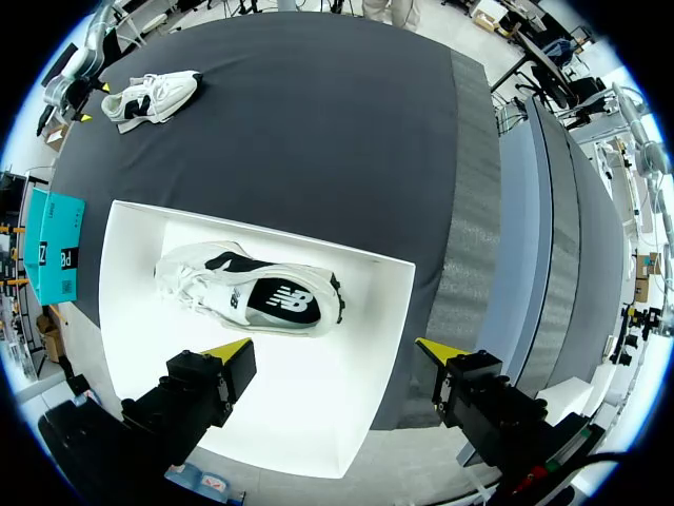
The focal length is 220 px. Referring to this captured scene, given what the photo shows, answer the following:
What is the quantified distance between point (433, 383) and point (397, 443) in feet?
1.437

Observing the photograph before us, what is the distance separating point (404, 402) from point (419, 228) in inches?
12.63

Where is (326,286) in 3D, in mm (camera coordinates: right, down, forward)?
(-10, 31, 252)

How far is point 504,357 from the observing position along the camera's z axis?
1.262ft

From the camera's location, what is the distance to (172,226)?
0.312 metres

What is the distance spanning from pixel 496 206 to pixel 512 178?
0.107m

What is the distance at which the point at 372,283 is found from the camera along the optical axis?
1.074 feet

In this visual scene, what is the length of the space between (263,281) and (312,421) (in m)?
0.271

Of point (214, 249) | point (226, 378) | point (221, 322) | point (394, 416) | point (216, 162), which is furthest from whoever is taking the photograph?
point (394, 416)

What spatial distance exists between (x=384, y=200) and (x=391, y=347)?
0.225 meters

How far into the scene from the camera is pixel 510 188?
0.362 m

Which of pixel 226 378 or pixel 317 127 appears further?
pixel 317 127

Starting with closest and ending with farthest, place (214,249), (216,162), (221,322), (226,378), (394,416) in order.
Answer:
(226,378) → (221,322) → (214,249) → (216,162) → (394,416)

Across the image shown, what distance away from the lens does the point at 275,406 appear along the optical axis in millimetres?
320

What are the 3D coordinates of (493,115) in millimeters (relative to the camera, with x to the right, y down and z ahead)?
(390, -353, 358)

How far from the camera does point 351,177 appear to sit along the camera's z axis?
33.3 centimetres

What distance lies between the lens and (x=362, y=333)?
0.314 metres

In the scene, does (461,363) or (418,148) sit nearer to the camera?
(461,363)

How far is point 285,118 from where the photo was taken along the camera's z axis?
0.326 meters

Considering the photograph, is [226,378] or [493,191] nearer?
[226,378]

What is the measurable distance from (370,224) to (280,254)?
14.3 cm

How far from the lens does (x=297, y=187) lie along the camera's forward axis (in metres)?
0.328

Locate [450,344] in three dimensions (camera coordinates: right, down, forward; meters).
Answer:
(0.211, 0.157, 0.349)
